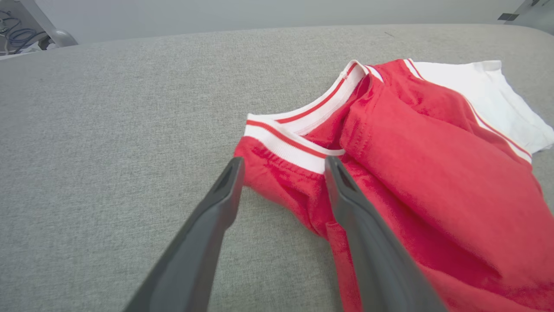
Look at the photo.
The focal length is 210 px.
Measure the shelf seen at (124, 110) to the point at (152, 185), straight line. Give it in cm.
I can't spot any shelf.
